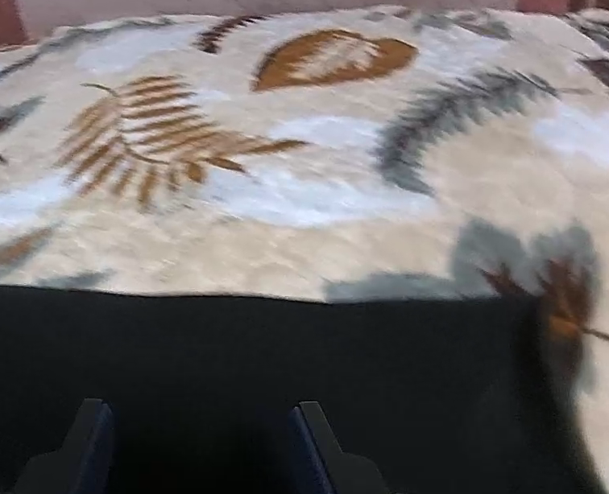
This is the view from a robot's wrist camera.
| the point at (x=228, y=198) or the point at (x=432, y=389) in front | The point at (x=432, y=389). |
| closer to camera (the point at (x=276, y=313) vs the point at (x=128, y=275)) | The point at (x=276, y=313). |
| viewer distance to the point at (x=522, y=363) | 17.3 centimeters. |
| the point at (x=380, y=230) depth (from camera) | 25.0 centimeters. |
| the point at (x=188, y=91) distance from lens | 35.1 centimeters. |
